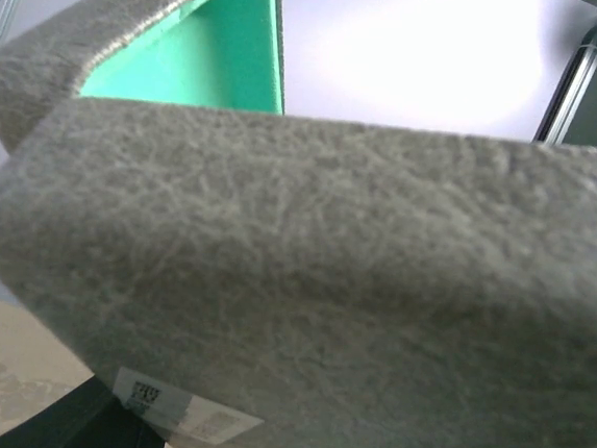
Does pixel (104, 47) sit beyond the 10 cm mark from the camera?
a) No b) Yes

a

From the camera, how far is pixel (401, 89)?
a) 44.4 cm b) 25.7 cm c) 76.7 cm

c

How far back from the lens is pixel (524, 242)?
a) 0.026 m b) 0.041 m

b

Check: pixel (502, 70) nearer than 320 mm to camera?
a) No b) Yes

a

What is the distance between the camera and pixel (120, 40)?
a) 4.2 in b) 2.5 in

b

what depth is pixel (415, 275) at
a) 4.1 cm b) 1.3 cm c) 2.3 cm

a

